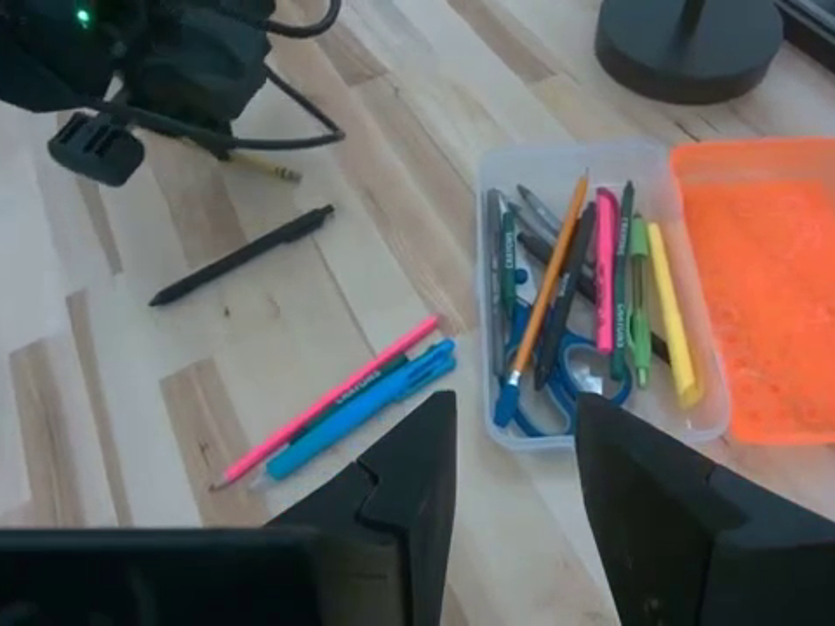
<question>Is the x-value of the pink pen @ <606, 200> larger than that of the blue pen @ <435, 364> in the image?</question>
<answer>yes</answer>
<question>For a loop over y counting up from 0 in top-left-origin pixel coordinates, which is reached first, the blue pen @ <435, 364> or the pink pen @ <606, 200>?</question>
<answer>the pink pen</answer>
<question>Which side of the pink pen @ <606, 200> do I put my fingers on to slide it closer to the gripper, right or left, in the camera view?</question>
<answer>right</answer>
